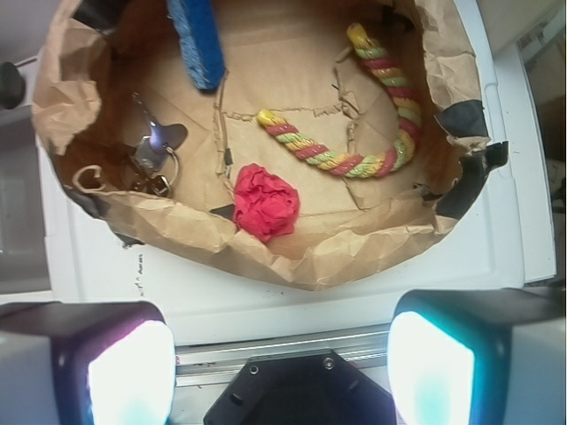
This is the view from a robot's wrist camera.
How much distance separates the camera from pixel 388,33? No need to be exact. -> 9 in
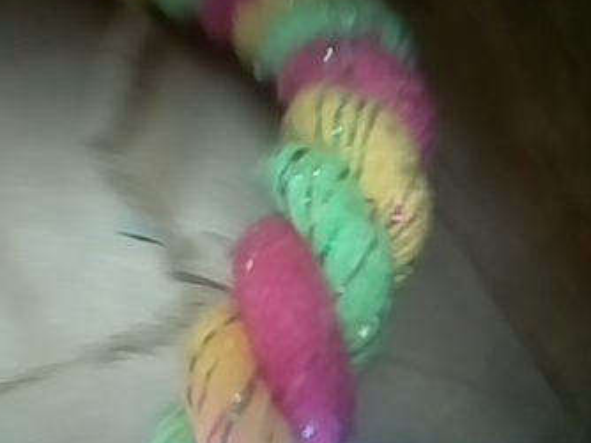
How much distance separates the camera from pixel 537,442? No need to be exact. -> 5 in
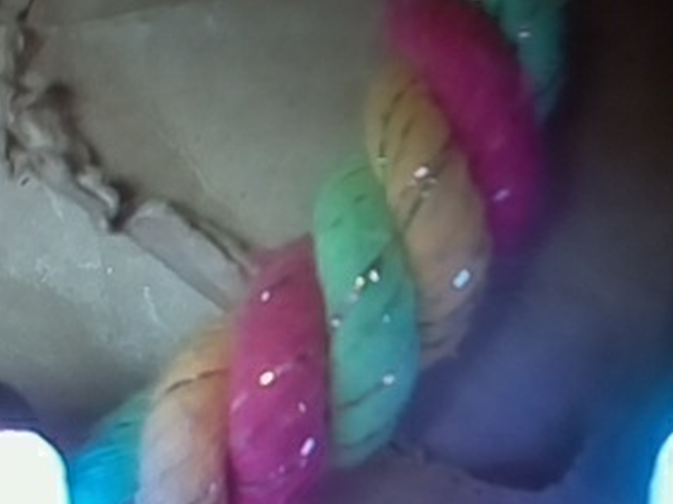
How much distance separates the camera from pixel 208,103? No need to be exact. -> 3 in
